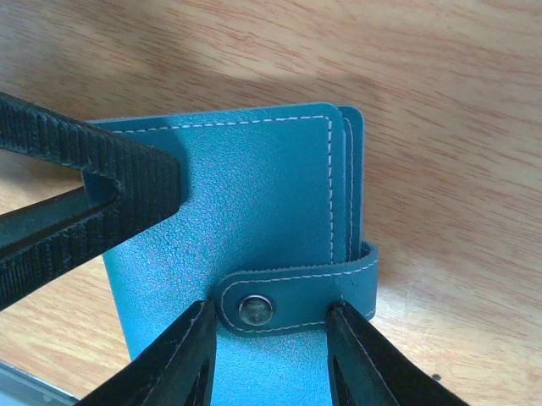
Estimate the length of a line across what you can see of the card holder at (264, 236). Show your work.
Actual size ≈ 7.5 cm
Opposite edges: (107, 270), (376, 249)
Apparent size = sqrt((376 - 107)^2 + (270 - 249)^2) = 270 px
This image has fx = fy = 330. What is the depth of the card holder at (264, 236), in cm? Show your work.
Distance = focal length * actual size / apparent size = 330 * 7.5 / 270 = 9.2 cm
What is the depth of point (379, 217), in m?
0.10
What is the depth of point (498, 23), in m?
0.08
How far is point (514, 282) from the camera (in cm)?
9.9
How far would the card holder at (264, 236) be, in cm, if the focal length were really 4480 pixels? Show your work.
Distance = focal length * actual size / apparent size = 4480 * 7.5 / 270 = 124.4 cm
